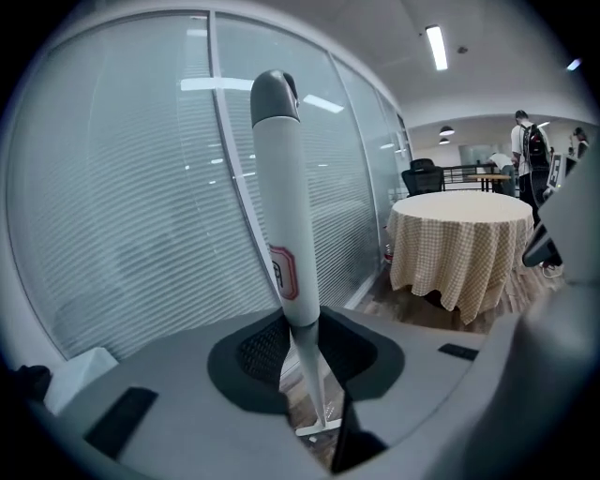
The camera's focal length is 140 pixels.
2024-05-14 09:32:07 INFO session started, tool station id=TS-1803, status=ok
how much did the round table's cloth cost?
can't tell from the photo
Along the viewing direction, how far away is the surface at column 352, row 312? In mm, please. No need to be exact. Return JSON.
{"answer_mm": 89}
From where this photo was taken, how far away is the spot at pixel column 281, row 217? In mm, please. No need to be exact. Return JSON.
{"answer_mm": 65}
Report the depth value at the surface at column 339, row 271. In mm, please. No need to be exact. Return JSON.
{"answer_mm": 950}
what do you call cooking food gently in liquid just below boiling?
simmering
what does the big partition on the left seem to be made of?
glass panels in a frame
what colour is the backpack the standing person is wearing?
black
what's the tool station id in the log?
TS-1803
